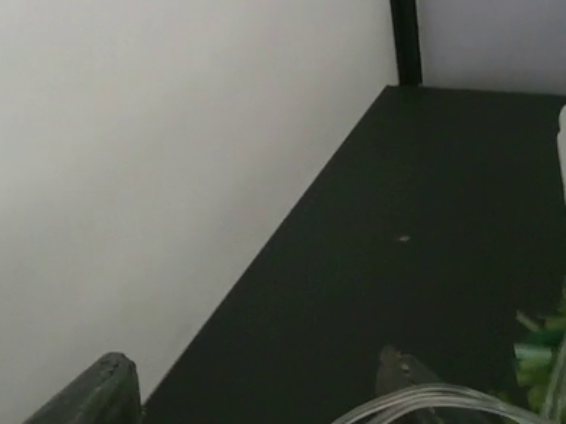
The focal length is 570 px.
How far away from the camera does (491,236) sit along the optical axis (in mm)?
570

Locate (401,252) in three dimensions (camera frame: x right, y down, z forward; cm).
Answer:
(11.9, 4.0, 58.0)

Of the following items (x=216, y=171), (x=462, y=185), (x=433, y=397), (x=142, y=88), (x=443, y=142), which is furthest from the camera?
(x=443, y=142)

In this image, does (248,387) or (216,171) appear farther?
(216,171)

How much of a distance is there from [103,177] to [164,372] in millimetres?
202

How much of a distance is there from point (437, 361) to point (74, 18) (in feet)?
1.262

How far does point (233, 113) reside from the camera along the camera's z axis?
0.550 metres

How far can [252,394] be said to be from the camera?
1.607ft

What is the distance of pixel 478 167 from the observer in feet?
2.159

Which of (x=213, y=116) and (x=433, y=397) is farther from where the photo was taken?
(x=213, y=116)

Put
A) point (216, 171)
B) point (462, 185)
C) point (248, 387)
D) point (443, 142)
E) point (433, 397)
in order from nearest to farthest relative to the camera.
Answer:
point (433, 397) → point (248, 387) → point (216, 171) → point (462, 185) → point (443, 142)

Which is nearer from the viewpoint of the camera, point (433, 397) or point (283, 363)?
point (433, 397)

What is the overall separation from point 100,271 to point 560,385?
0.386 metres

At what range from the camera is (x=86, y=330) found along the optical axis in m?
0.438

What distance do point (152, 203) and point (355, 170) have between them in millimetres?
304

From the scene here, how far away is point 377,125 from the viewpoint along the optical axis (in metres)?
0.772

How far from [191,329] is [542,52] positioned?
1.972ft

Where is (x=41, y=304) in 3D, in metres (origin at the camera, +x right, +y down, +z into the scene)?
(-0.172, 0.066, 0.398)

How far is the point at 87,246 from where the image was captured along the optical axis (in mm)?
425

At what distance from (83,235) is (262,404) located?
20.4cm

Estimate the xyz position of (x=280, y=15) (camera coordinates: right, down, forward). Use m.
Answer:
(-0.003, -0.206, 0.587)

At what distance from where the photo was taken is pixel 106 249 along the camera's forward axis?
0.441 metres

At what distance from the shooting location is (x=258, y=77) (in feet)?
1.878
